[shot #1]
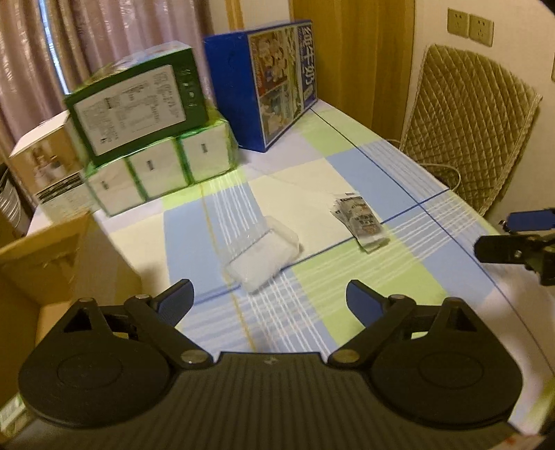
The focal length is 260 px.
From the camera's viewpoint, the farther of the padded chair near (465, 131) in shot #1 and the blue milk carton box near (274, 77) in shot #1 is the padded chair.
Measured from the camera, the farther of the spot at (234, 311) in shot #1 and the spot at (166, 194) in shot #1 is the spot at (166, 194) in shot #1.
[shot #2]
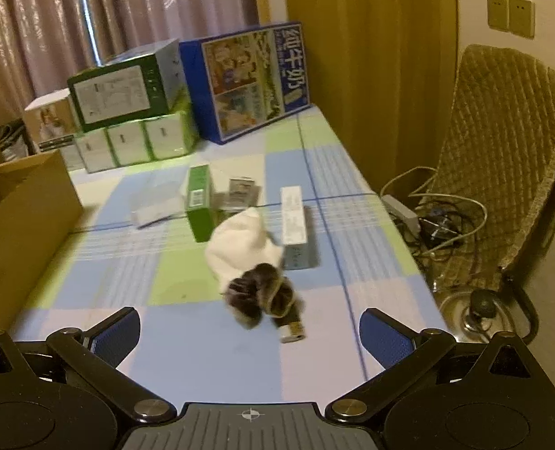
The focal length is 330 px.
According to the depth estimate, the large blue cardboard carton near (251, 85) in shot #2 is 685 millimeters from the camera.
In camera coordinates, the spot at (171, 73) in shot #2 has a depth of 657 millimeters.
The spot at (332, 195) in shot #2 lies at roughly 513 millimeters from the camera.
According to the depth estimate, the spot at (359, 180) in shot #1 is 402 millimeters from the camera.
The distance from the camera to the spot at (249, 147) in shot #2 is 677 millimeters.
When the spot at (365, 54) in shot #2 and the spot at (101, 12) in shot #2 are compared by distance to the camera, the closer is the spot at (365, 54) in shot #2.
